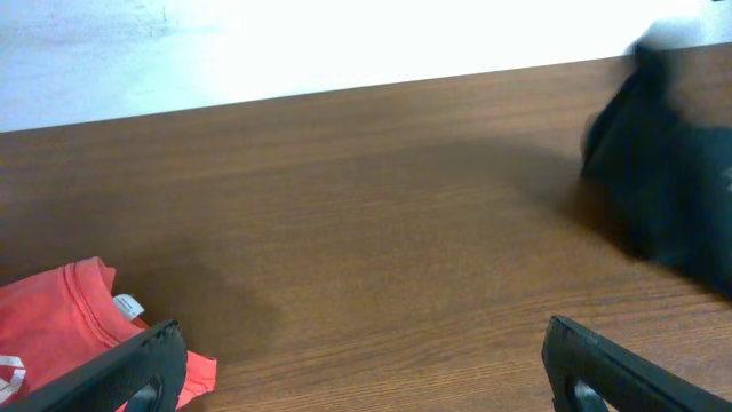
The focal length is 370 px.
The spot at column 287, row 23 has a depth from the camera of 0.492m.
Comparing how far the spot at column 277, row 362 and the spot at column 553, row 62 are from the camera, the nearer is the spot at column 277, row 362.
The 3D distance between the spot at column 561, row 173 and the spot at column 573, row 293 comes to 0.166m.
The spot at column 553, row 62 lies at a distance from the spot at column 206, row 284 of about 0.615m.
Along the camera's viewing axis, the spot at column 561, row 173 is 0.470m out.
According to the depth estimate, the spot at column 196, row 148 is 0.515m from the camera.
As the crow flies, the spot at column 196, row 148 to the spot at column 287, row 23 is 0.211m.
